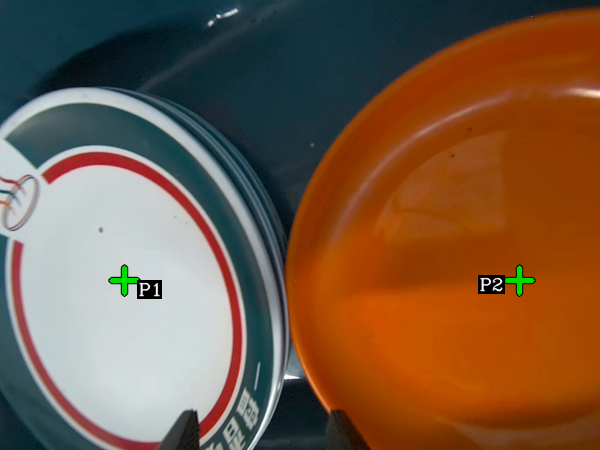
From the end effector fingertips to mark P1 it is 100 mm.
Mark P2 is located 100 mm from the end effector's fingertips.
